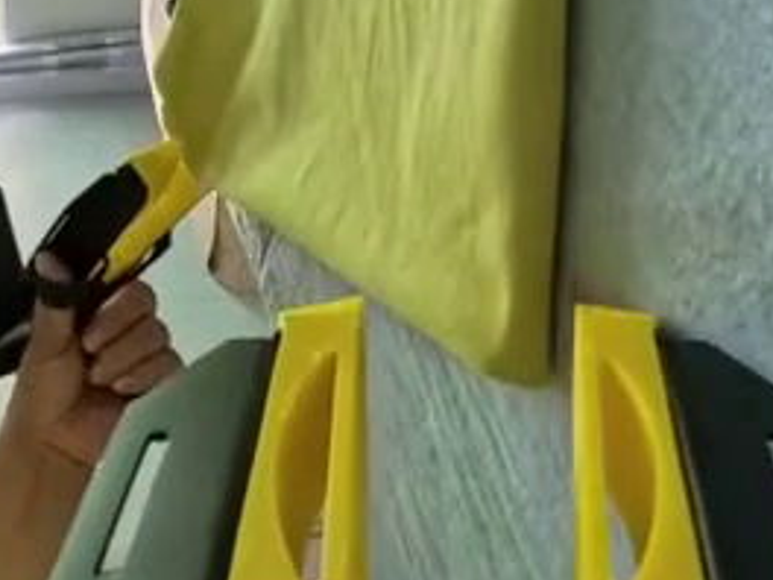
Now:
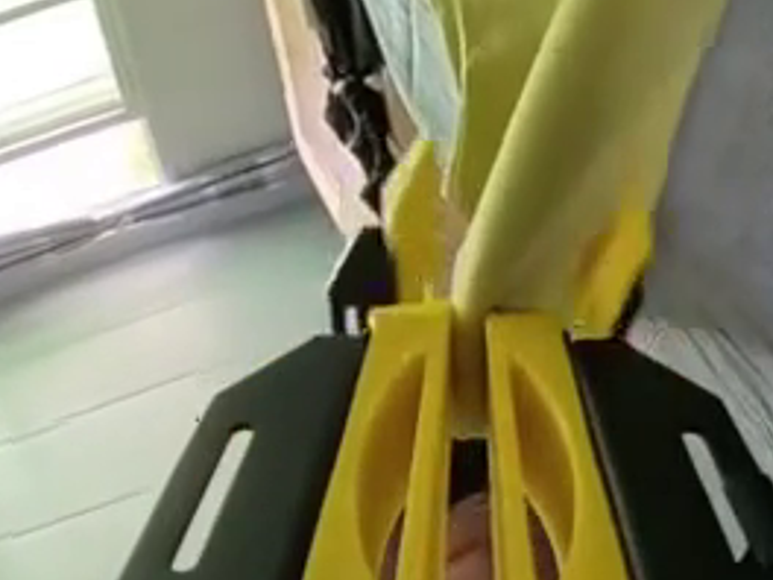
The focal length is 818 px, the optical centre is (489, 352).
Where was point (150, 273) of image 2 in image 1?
out of view
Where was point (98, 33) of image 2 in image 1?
out of view
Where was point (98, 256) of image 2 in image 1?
out of view
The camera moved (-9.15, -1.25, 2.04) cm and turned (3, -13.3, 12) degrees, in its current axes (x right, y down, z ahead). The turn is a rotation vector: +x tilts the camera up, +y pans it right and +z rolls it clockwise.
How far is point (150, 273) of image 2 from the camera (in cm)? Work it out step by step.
Same point in image 1: out of view, so can't triangulate
Depth by eye ≈ 405.4 cm
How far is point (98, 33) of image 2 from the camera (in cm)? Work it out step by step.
Same point in image 1: out of view, so can't triangulate
Depth by eye ≈ 358.5 cm
